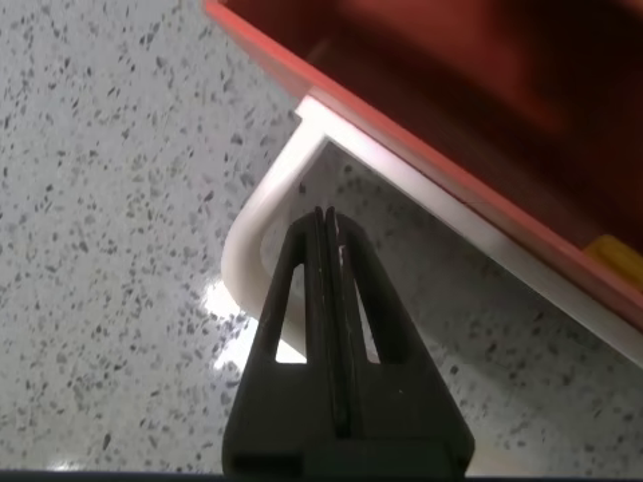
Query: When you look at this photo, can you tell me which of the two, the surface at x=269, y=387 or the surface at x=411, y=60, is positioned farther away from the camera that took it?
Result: the surface at x=411, y=60
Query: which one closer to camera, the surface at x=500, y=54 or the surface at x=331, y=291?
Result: the surface at x=331, y=291
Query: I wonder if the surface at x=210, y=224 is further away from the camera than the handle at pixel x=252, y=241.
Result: yes
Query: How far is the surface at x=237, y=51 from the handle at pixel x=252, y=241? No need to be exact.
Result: 67 millimetres
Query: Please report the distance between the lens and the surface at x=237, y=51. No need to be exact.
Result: 146 millimetres
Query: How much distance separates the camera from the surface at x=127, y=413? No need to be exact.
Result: 167 millimetres
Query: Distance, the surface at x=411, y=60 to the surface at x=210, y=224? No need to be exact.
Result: 85 millimetres
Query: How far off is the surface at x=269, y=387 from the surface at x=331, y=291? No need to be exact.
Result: 29 millimetres
